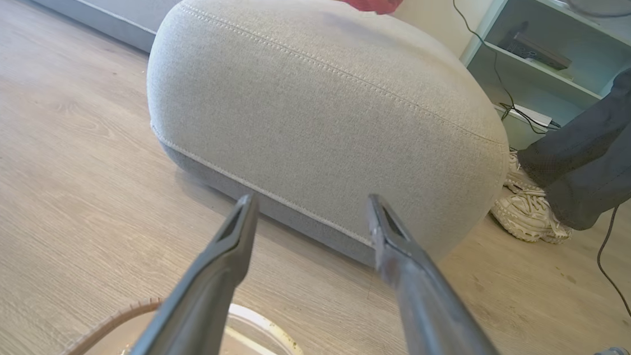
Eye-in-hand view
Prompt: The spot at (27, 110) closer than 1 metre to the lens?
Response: yep

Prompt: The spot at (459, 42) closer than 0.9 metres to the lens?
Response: nope

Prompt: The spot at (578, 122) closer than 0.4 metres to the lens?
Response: nope

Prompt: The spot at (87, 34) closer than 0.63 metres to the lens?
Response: nope

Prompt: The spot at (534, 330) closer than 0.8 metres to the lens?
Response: yep

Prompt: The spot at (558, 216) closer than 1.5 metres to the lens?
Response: yep

